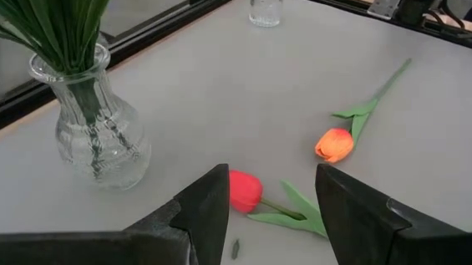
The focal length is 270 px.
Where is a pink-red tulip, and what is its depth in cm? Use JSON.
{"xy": [246, 191], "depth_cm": 25.0}
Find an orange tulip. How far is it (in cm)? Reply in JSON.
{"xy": [334, 143], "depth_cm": 30.4}
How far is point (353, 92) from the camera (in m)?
0.41
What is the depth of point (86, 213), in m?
0.25
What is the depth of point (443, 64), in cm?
48.5
